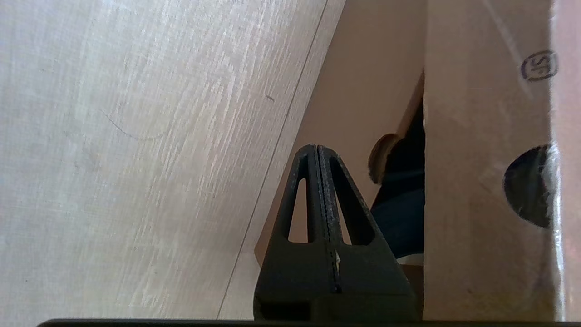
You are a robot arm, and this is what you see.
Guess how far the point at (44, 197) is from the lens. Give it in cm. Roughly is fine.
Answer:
24 centimetres
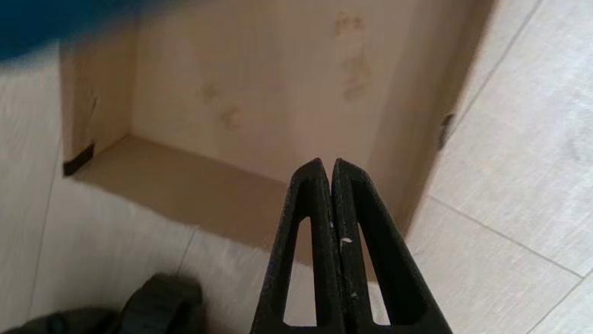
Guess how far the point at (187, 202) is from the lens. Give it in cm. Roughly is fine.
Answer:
48 centimetres
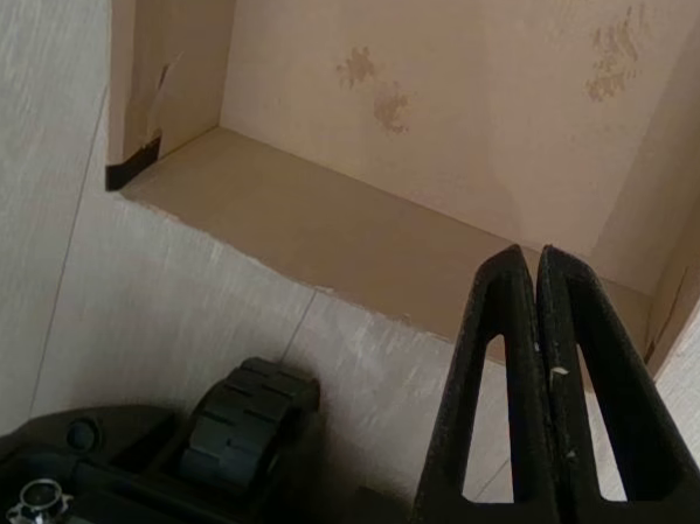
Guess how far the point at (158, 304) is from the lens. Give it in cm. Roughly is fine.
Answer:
67 centimetres
